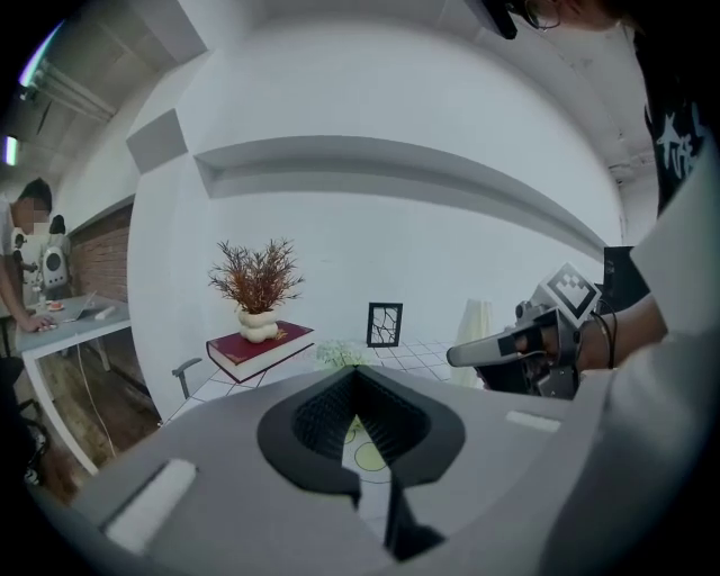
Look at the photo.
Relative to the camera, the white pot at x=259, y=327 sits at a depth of 15.5 in.
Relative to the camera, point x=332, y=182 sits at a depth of 25.3 in.
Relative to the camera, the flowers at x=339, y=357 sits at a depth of 10.9 in.
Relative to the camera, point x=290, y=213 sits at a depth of 25.2 in.
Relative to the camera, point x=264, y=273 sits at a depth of 15.8 in.
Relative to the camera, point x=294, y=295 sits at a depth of 26.1 in.
